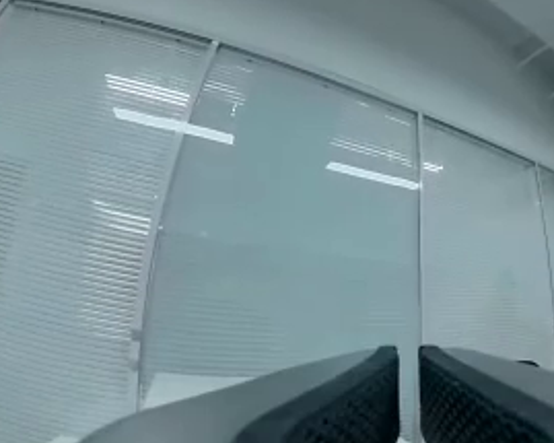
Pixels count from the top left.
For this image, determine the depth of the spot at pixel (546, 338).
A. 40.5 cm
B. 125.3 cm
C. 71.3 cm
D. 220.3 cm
B
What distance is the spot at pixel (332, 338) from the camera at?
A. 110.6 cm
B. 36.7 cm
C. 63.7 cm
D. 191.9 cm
A
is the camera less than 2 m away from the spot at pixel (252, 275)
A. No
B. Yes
B
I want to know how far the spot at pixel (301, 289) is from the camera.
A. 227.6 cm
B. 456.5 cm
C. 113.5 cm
C
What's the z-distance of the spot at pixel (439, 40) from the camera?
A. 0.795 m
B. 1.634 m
B
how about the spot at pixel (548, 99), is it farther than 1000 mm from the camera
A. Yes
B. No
A
